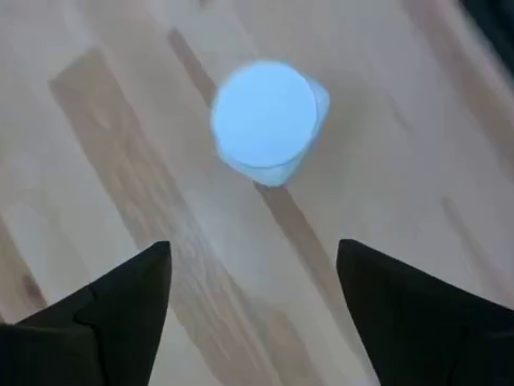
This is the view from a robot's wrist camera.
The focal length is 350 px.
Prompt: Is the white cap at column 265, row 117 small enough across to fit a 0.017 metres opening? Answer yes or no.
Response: No.

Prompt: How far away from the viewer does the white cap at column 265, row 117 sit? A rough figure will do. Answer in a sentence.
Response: The estimated depth of the white cap at column 265, row 117 from the camera is 13 centimetres.

